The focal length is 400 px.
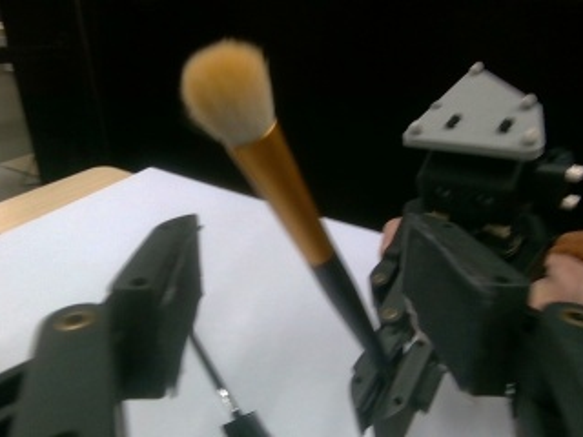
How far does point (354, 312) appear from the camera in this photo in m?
0.105

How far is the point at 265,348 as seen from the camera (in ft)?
1.039

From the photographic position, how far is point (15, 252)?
14.68 inches

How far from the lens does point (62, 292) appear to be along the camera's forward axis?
0.336 metres

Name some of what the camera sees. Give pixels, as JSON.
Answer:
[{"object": "makeup brush", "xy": [279, 182]}]

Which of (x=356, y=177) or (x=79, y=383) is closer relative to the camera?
(x=79, y=383)

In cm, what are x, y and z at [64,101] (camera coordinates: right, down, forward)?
(-74.0, -38.4, 123.5)

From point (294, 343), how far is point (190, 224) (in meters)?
0.256

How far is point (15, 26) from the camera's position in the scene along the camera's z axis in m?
1.061

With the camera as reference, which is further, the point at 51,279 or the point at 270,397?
the point at 51,279

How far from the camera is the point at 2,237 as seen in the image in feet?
1.283

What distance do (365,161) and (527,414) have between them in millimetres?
1059

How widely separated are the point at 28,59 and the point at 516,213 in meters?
1.322

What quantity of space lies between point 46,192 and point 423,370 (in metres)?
0.555

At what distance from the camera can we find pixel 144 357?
67 millimetres

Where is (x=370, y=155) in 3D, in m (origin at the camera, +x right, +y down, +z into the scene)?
(0.212, -0.170, 1.087)

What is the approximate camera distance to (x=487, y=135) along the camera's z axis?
0.562 ft

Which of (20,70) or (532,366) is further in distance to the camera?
(20,70)
